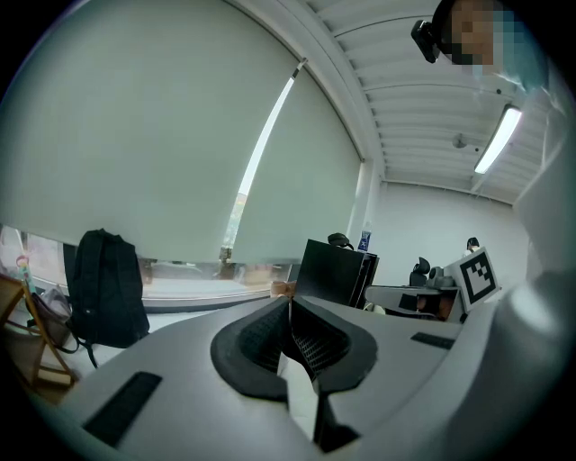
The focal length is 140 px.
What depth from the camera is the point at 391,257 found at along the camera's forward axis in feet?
8.031

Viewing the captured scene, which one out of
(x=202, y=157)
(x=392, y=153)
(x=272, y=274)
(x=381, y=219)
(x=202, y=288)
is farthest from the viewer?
(x=381, y=219)

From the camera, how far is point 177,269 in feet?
2.852

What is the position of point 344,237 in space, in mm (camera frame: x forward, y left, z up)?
(851, -366, -55)

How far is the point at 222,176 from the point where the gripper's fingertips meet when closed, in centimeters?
74.8

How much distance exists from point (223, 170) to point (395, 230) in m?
3.270

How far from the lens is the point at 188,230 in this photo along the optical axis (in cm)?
60.2

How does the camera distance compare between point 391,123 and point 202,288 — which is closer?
point 202,288

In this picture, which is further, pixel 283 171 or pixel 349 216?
pixel 349 216

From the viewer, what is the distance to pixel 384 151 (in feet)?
6.976

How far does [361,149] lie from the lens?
191.3cm

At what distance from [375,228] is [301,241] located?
239.3 centimetres

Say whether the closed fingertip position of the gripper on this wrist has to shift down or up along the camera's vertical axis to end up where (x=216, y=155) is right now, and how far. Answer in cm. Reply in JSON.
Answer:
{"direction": "up", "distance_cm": 44.0}

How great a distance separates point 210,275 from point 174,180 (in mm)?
853

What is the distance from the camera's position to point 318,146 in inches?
46.12

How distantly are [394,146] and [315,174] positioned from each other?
204.4 cm

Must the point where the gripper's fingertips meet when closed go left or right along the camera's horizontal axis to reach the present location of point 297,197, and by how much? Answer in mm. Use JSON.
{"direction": "right", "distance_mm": 65}

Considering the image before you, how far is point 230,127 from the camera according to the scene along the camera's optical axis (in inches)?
24.19

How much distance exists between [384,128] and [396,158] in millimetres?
878

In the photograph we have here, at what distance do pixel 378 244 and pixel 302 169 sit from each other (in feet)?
8.494

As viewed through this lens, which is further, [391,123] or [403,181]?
[403,181]

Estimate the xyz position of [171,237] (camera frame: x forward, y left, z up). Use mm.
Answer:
(544, 575, -41)

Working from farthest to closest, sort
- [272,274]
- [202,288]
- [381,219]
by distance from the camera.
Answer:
[381,219] → [272,274] → [202,288]

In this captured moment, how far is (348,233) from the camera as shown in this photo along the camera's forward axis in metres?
2.105

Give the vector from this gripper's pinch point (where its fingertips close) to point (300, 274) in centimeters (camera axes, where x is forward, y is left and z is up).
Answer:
(74.7, -6.8, -24.3)

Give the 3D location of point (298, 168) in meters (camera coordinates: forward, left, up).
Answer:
(1.033, -0.079, 0.483)

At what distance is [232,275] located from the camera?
1.199m
